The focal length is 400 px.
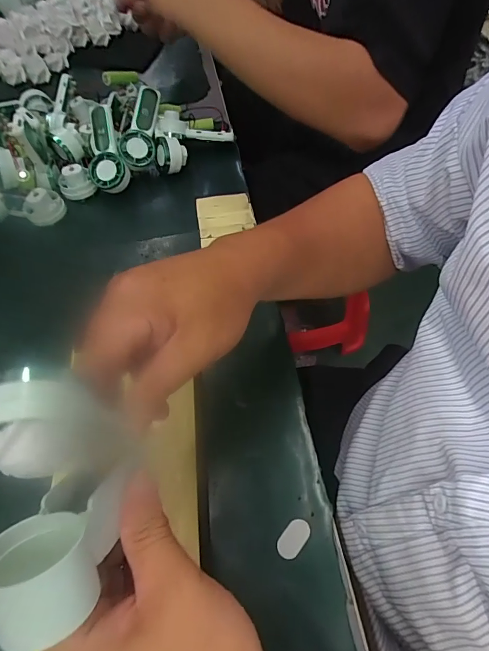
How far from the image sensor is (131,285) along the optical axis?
20.3 cm

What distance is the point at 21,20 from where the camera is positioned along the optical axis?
632 mm

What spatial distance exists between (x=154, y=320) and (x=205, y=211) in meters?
0.260

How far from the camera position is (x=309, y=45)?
392 millimetres

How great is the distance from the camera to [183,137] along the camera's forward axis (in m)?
0.472

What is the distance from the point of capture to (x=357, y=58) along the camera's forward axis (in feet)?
1.277

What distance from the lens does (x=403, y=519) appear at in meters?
0.280

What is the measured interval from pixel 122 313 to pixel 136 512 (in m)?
0.097

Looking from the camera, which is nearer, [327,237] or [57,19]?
[327,237]

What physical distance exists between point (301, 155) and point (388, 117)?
236 mm

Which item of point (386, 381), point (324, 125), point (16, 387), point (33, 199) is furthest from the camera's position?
point (324, 125)

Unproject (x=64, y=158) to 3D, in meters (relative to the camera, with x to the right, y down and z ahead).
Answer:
(-0.202, -0.188, 0.450)

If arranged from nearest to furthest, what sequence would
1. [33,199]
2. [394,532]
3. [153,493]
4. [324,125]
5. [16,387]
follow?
[16,387] → [153,493] → [394,532] → [33,199] → [324,125]

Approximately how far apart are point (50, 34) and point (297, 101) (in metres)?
0.442

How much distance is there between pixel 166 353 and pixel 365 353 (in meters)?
0.998

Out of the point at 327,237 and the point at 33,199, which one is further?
the point at 33,199

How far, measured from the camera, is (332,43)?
394 mm

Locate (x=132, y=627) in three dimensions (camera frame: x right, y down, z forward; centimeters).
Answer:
(-4.5, 12.3, 16.3)

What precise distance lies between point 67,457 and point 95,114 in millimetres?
415

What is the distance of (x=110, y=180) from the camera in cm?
43.3

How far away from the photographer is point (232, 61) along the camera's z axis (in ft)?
1.302

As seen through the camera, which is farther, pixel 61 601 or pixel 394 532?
pixel 394 532

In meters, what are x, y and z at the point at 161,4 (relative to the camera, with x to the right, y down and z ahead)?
(-0.080, -0.309, 0.385)
